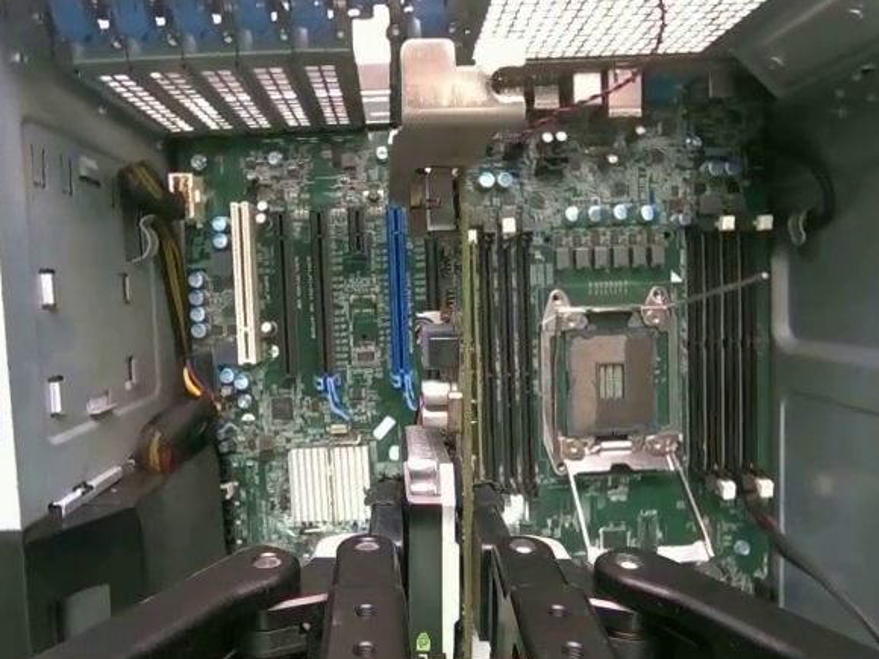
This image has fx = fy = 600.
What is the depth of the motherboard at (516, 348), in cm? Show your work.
Physical span ≈ 30.9 cm
Edge pixels: (213, 374), (768, 328)
Span in pixels = √((768 - 213)² + (374 - 328)²) = 557 px
Depth = focal length · physical span / span in pixels = 600 · 30.9 / 557 = 33.3 cm
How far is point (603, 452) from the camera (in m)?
0.325
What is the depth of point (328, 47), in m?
0.218
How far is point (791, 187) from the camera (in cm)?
31.0
